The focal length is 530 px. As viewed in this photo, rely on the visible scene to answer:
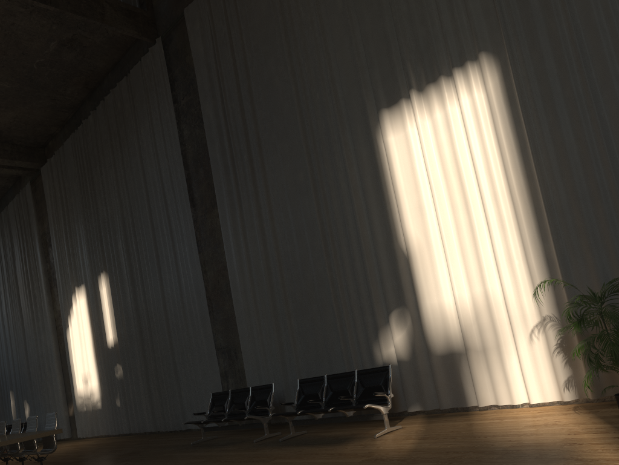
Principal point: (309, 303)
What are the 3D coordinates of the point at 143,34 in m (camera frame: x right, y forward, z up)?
(-3.70, 11.84, 6.01)

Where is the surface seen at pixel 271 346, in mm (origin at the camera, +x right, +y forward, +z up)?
(-703, 9733, -772)

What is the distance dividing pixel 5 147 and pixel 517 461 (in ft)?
57.4

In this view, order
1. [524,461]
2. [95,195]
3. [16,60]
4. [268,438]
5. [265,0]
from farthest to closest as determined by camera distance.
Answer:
1. [95,195]
2. [16,60]
3. [265,0]
4. [268,438]
5. [524,461]

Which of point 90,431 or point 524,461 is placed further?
point 90,431

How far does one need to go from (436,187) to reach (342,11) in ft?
10.9

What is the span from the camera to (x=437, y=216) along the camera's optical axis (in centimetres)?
715

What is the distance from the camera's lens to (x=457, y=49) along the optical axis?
22.7ft

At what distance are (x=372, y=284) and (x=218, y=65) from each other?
5596 millimetres

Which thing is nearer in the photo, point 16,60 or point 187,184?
point 187,184

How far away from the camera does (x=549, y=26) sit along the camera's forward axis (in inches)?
240

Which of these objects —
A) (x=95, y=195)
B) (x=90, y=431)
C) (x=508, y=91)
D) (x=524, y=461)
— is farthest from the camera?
(x=90, y=431)

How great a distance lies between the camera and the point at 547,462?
13.1ft

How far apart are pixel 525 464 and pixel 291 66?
7.41 m

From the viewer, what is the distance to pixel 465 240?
696cm

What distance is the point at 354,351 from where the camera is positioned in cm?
838

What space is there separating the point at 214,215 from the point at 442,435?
7009 mm

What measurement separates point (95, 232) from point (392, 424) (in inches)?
418

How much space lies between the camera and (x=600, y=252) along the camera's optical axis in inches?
230

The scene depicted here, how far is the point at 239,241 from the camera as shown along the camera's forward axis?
1029cm

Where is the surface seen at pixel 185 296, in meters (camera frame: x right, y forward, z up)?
(-2.69, 11.58, 0.18)

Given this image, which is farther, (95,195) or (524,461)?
(95,195)

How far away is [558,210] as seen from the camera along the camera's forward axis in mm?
6141
